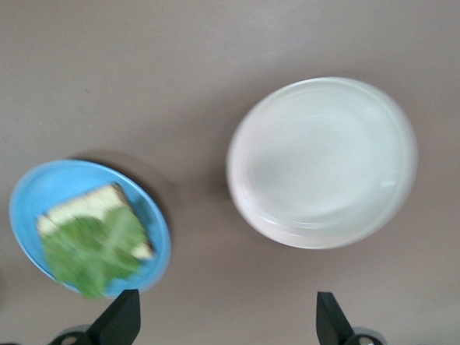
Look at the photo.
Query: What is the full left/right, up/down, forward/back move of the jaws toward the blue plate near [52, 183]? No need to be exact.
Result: left: 23 centimetres; up: 4 centimetres; forward: 20 centimetres
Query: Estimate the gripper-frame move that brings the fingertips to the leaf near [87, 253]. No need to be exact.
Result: left: 20 centimetres; down: 5 centimetres; forward: 22 centimetres
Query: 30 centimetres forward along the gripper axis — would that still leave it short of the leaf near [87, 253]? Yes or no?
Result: no
